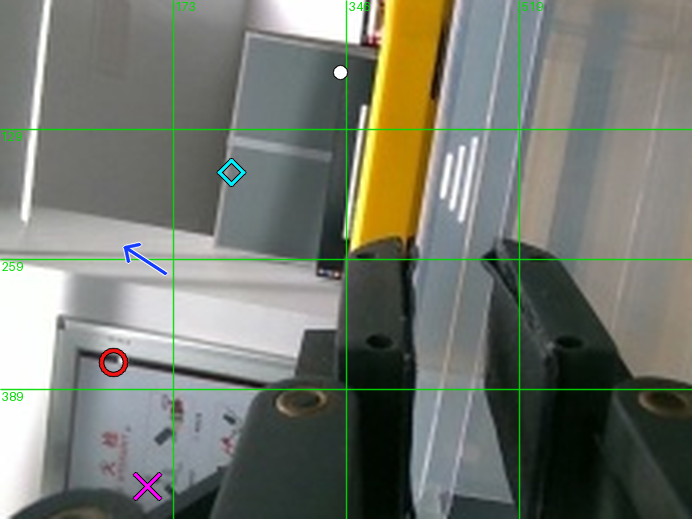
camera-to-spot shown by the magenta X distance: 5.2 ft
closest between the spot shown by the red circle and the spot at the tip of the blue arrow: The spot shown by the red circle
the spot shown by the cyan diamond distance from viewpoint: 7.0 ft
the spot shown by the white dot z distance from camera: 6.6 ft
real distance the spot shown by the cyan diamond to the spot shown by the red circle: 2.5 ft
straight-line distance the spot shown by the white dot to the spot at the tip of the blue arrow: 2.7 ft
